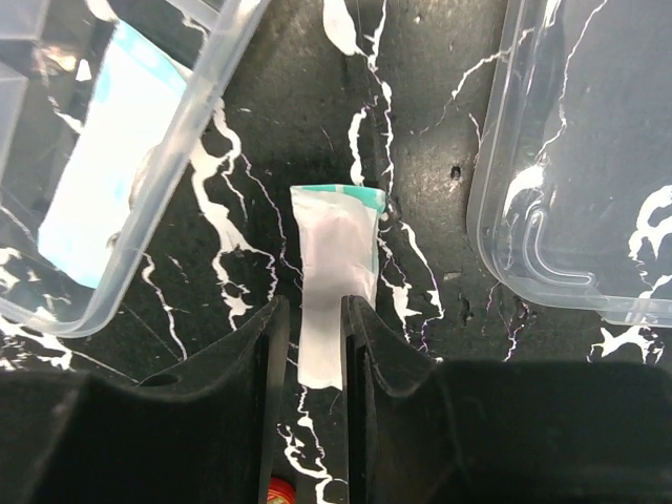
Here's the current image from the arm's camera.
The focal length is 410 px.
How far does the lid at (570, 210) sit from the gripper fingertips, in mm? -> Approximately 94 mm.
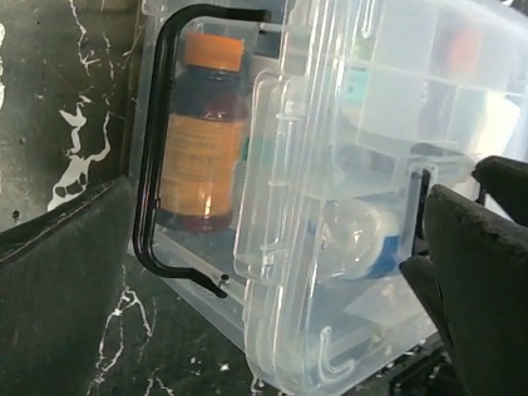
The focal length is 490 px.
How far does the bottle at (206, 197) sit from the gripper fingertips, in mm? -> Approximately 82 mm.
